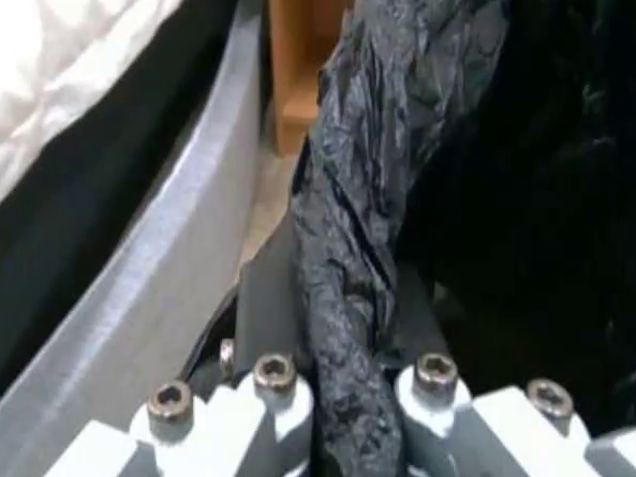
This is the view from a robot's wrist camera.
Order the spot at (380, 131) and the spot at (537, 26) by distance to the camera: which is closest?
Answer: the spot at (380, 131)
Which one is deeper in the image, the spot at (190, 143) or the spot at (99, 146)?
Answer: the spot at (190, 143)
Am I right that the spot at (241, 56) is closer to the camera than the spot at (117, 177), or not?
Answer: no
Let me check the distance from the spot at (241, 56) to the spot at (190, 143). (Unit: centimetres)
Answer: 23 centimetres
